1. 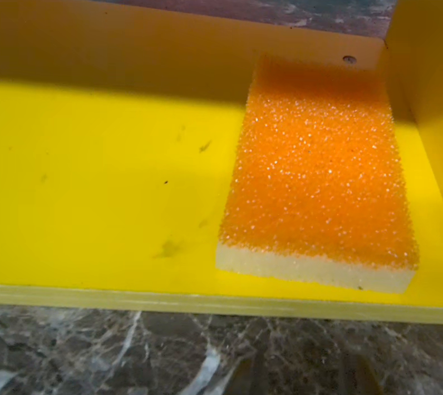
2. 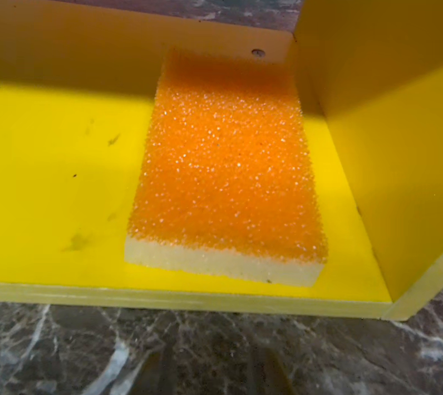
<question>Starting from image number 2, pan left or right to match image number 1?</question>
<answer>left</answer>
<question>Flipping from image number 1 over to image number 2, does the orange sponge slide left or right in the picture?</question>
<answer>left</answer>
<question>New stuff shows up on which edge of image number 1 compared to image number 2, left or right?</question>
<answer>left</answer>
